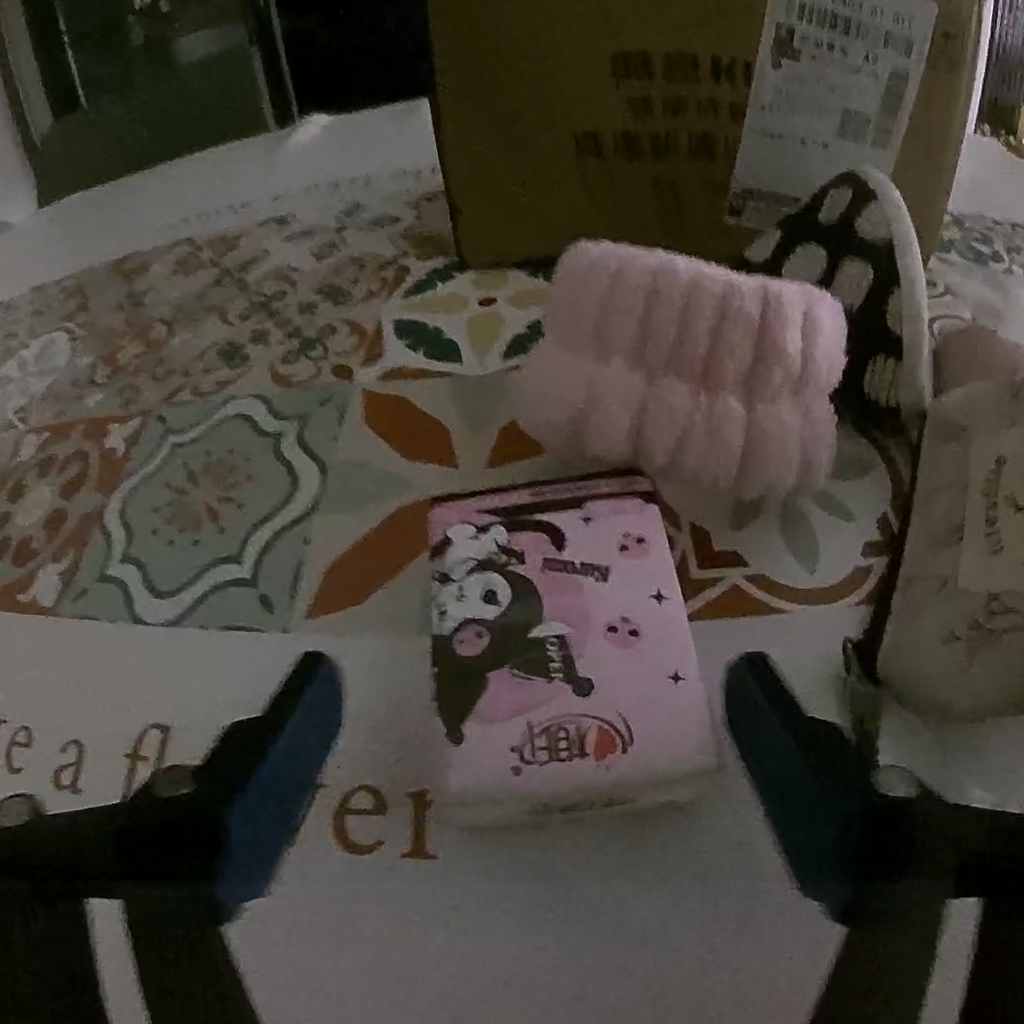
For a 12 centimetres opening, is the small pink packet at pixel [569, 696] narrow enough? Answer in JSON.
Answer:
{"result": true}
Who's closer to the camera, the small pink packet at pixel [569, 696] or the cardboard box at pixel [591, 49]? Answer in JSON.
Answer:
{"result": "small pink packet"}
